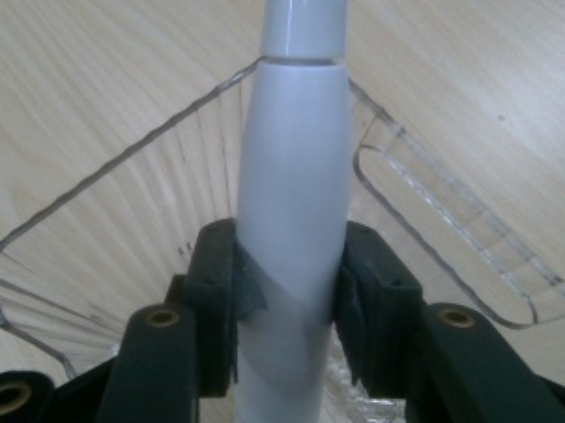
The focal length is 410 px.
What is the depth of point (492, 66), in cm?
25.0
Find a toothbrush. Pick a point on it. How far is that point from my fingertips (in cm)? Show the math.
Where the fingertips would meet: pixel (278, 248), depth: about 11.2 cm
Toothbrush: pixel (298, 130), depth: about 7.7 cm
Ahead = object depth - fingertip depth = 7.7 - 11.2 = -3.5 cm
Right of the fingertips: about 0.1 cm
Down from the fingertips: about -2.4 cm
Distance = sqrt(ahead^2 + right^2 + down^2) = sqrt((-3.5)^2 + 0.1^2 + (-2.4)^2) = 4.2 cm
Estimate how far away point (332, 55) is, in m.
0.078
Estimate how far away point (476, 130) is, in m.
0.232
